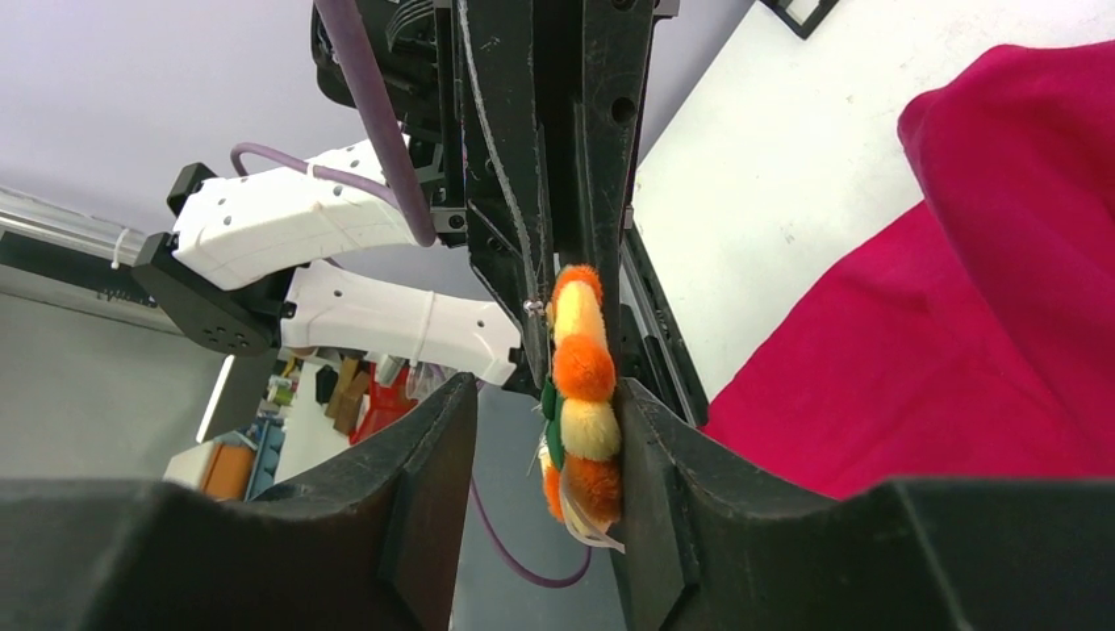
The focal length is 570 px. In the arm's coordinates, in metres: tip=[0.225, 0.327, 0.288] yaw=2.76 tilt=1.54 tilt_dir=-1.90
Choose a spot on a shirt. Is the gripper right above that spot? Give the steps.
Shirt: at (946, 342)
Where the gripper would land: (1051, 536)
Gap right in the picture: about -0.002 m
Gap up in the picture: about 0.110 m
Picture right, in the arm's axes = (cos(yaw), sin(yaw)) = (cos(2.76), sin(2.76)) = (-0.928, 0.372)
Picture up, in the arm's axes = (-sin(yaw), cos(yaw)) = (-0.372, -0.928)
Move = gap right * picture right + gap up * picture up = -0.002 * (-0.928, 0.372) + 0.110 * (-0.372, -0.928) = (-0.039, -0.103) m
Target = tip + move = (0.225, 0.327) + (-0.039, -0.103) = (0.186, 0.224) m
Distance to move = sqrt((-0.039)^2 + (-0.103)^2) = 0.110 m
Lined up (within 0.02 m)? 0.110 >= 0.02, so no
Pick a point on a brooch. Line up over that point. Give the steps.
Brooch: at (583, 373)
Where the gripper would land: (1051, 536)
Gap right in the picture: about 0.026 m, ignoring height (the point only appears left of the landing spot because of the viewpoint)
Gap up in the picture: about -0.012 m, ignoring height (the point only appears above the landing spot because of the viewpoint)
Picture right, in the arm's axes = (cos(yaw), sin(yaw)) = (cos(2.76), sin(2.76)) = (-0.928, 0.372)
Picture up, in the arm's axes = (-sin(yaw), cos(yaw)) = (-0.372, -0.928)
Move = gap right * picture right + gap up * picture up = 0.026 * (-0.928, 0.372) + (-0.012) * (-0.372, -0.928) = (-0.020, 0.021) m
Target = tip + move = (0.225, 0.327) + (-0.020, 0.021) = (0.205, 0.348) m
Distance to move = sqrt((-0.020)^2 + 0.021^2) = 0.029 m
Lined up before the move (within 0.02 m)? 0.029 >= 0.02, so no
